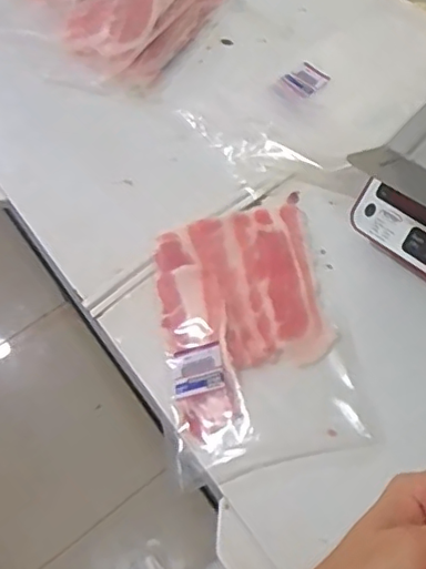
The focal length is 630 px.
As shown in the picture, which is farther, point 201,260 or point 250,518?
point 201,260

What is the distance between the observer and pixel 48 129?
907 mm

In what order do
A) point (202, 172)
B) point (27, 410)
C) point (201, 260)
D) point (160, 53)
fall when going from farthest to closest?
point (27, 410) → point (160, 53) → point (202, 172) → point (201, 260)

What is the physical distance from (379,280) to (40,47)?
64.1cm

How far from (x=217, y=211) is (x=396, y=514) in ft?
1.61

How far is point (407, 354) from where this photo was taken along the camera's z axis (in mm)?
644

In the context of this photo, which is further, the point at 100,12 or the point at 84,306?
the point at 100,12

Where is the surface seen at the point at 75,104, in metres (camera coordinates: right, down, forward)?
(-0.194, -0.260, 0.911)

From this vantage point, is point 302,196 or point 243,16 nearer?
point 302,196

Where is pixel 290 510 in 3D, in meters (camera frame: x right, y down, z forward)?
(0.075, 0.207, 0.616)

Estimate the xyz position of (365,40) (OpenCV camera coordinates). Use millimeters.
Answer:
(229, -368, 892)

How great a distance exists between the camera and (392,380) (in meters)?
0.62

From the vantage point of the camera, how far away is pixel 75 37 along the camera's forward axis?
3.107 ft

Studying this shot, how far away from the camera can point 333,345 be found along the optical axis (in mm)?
654

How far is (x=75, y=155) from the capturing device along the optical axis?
34.75 inches

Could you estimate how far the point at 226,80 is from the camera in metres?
0.84

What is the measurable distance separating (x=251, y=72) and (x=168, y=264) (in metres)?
0.32

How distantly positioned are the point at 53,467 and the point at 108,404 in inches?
7.90

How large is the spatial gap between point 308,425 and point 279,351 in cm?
8.1

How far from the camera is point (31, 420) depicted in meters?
1.82

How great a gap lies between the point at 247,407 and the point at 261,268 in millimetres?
157

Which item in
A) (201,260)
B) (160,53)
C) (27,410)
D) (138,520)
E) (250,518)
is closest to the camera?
(250,518)

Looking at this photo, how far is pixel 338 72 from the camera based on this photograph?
896 mm
